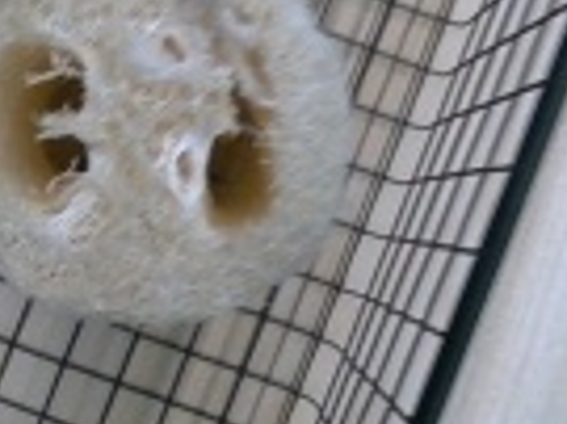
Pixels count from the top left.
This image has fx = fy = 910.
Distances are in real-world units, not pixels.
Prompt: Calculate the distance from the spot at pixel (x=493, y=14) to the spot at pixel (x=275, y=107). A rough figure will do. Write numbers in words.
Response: four inches

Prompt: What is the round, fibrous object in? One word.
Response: Basket

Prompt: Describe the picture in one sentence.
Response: A blurry close-up shows a round, cream-coloured loofah slice with several holes in a dark wire mesh basket.

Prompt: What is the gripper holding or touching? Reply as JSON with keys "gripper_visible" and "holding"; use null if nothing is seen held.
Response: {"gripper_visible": false, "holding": null}

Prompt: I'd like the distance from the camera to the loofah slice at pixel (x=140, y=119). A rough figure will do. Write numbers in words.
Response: five inches

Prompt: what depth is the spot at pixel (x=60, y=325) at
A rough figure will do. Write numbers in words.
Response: eight inches

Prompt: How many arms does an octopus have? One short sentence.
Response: An octopus has eight arms.

